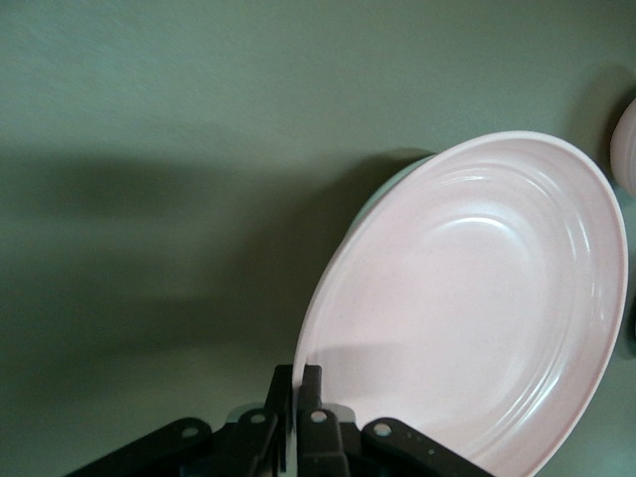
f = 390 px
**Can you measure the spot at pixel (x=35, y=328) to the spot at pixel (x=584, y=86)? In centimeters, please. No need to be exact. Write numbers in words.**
forty-five centimetres

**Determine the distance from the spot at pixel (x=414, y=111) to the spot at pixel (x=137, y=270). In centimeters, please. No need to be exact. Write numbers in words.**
twenty-one centimetres

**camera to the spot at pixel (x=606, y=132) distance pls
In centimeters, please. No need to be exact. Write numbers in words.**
thirty-seven centimetres

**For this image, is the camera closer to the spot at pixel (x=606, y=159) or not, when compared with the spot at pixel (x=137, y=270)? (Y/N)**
N

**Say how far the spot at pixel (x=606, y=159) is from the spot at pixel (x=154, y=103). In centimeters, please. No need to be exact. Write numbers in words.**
forty centimetres

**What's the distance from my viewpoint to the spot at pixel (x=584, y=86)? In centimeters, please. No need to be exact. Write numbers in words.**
thirty-four centimetres

